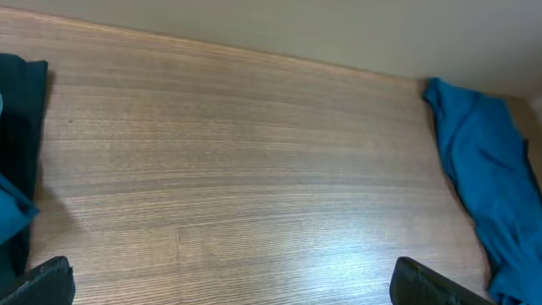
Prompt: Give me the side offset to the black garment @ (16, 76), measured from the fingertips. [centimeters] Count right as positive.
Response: -24.0

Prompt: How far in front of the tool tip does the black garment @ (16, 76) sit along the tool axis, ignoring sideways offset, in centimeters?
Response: 29.0

